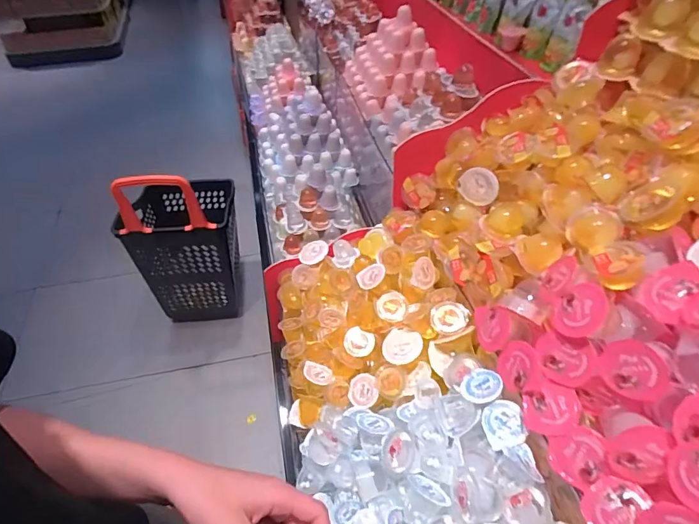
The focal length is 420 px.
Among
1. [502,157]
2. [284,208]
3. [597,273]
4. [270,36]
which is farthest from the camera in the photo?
[270,36]

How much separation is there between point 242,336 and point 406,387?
1393 millimetres

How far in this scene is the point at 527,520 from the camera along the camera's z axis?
17.37 inches

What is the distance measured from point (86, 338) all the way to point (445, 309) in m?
2.185

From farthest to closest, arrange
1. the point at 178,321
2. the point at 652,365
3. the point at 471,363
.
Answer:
the point at 178,321
the point at 471,363
the point at 652,365

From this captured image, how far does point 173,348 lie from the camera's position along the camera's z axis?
1.803 m

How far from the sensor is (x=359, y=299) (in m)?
0.667

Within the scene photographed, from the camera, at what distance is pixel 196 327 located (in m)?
1.858

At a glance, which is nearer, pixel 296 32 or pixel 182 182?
pixel 182 182

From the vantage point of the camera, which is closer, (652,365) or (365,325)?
(652,365)

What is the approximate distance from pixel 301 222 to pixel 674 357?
2.095 feet

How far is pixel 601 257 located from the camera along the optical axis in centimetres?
49.4

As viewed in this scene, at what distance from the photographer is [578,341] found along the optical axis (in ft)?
1.485

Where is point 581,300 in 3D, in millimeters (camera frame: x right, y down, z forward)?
(232, 39, 455)

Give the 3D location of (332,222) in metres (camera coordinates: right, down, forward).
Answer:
(-0.040, -0.086, 0.915)

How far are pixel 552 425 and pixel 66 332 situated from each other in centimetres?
235.3

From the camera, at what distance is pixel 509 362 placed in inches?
20.02

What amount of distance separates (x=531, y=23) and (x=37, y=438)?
1.010 metres

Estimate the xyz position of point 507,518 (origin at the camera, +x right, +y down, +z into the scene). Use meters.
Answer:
(0.158, 0.261, 0.448)

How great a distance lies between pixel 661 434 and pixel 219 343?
1.681 m

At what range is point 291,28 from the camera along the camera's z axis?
169.4 cm

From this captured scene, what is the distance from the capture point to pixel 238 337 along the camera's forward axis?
1.849 metres
